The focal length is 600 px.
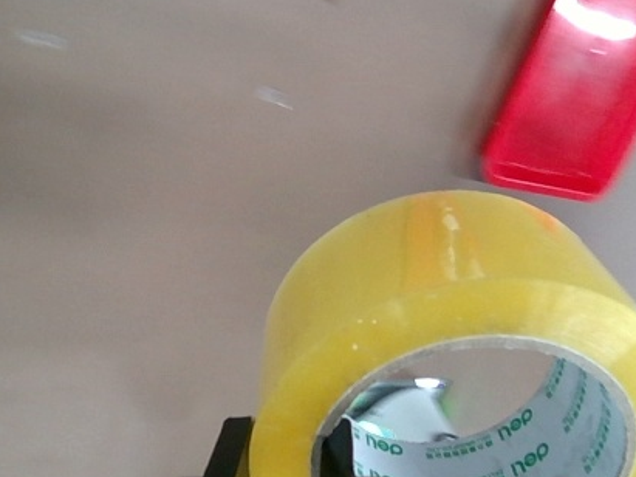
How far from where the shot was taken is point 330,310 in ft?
0.43

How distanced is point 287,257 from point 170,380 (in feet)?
0.65

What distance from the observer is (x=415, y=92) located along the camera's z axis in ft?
2.16

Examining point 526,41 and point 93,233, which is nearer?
point 93,233

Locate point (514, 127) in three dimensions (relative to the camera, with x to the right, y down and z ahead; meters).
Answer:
(0.250, -0.141, 0.756)

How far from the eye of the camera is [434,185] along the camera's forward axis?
746 mm

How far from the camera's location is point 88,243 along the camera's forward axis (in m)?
0.57

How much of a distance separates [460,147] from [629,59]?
281 mm

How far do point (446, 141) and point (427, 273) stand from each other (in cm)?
62.0

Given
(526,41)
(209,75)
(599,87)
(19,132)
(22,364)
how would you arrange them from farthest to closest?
1. (599,87)
2. (526,41)
3. (22,364)
4. (209,75)
5. (19,132)

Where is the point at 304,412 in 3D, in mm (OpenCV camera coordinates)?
(-3, 39, 134)

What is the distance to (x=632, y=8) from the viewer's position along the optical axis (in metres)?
0.74

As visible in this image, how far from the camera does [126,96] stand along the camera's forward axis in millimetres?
512

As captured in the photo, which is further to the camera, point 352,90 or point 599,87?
point 599,87

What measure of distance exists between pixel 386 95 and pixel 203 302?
30.2cm

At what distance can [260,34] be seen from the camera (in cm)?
54.1

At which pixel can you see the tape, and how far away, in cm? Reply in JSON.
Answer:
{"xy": [477, 296], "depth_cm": 12.1}

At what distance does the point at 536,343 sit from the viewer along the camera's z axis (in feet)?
0.41
